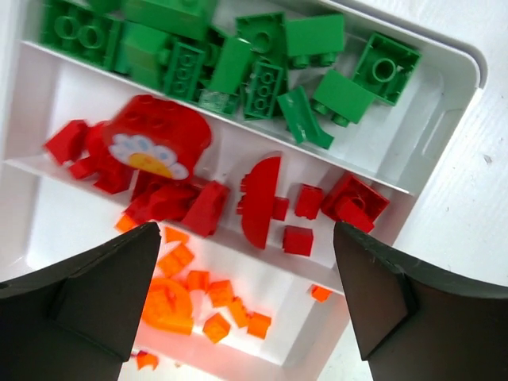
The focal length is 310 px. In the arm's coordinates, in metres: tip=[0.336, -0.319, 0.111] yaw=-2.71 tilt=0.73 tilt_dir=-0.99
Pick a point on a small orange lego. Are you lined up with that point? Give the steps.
Small orange lego: at (216, 329)
Spot straight below the gripper: (258, 206)
Offset right in the image ≈ -0.038 m
Offset up in the image ≈ -0.107 m
Image right, in the arm's axes = (cos(yaw), sin(yaw)) = (cos(-2.71), sin(-2.71)) = (-0.908, -0.418)
Image up, in the arm's axes = (-sin(yaw), cos(yaw)) = (0.418, -0.908)
Move = offset right · image right + offset up · image up = -0.038 · (-0.908, -0.418) + (-0.107) · (0.418, -0.908) = (-0.010, 0.113) m
Goal = tip + move = (0.336, -0.319) + (-0.010, 0.113) = (0.326, -0.206) m
Distance to move = √((-0.010)² + 0.113²) = 0.113 m
Lined up (within 0.02 m)? 0.113 ≥ 0.02, so no
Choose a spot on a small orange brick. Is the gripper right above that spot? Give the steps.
Small orange brick: at (221, 294)
Spot straight below the gripper: (258, 206)
Offset right in the image ≈ -0.033 m
Offset up in the image ≈ -0.075 m
Image right, in the arm's axes = (cos(yaw), sin(yaw)) = (cos(-2.71), sin(-2.71)) = (-0.908, -0.418)
Image up, in the arm's axes = (-sin(yaw), cos(yaw)) = (0.418, -0.908)
Move = offset right · image right + offset up · image up = -0.033 · (-0.908, -0.418) + (-0.075) · (0.418, -0.908) = (-0.001, 0.082) m
Goal = tip + move = (0.336, -0.319) + (-0.001, 0.082) = (0.335, -0.237) m
Distance to move = √((-0.001)² + 0.082²) = 0.082 m
Lined up (within 0.02 m)? 0.082 ≥ 0.02, so no
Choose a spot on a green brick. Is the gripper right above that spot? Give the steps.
Green brick: at (386, 63)
Spot straight below the gripper: (258, 206)
Offset right in the image ≈ 0.076 m
Offset up in the image ≈ 0.086 m
Image right, in the arm's axes = (cos(yaw), sin(yaw)) = (cos(-2.71), sin(-2.71)) = (-0.908, -0.418)
Image up, in the arm's axes = (-sin(yaw), cos(yaw)) = (0.418, -0.908)
Move = offset right · image right + offset up · image up = 0.076 · (-0.908, -0.418) + 0.086 · (0.418, -0.908) = (-0.033, -0.110) m
Goal = tip + move = (0.336, -0.319) + (-0.033, -0.110) = (0.303, -0.429) m
Distance to move = √((-0.033)² + (-0.110)²) = 0.115 m
Lined up (within 0.02 m)? 0.115 ≥ 0.02, so no
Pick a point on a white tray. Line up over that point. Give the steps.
White tray: at (55, 214)
Spot straight below the gripper: (258, 206)
Offset right in the image ≈ -0.172 m
Offset up in the image ≈ -0.015 m
Image right, in the arm's axes = (cos(yaw), sin(yaw)) = (cos(-2.71), sin(-2.71)) = (-0.908, -0.418)
Image up, in the arm's axes = (-sin(yaw), cos(yaw)) = (0.418, -0.908)
Move = offset right · image right + offset up · image up = -0.172 · (-0.908, -0.418) + (-0.015) · (0.418, -0.908) = (0.150, 0.086) m
Goal = tip + move = (0.336, -0.319) + (0.150, 0.086) = (0.486, -0.233) m
Distance to move = √(0.150² + 0.086²) = 0.173 m
Lined up already (within 0.02 m)? 0.173 ≥ 0.02, so no
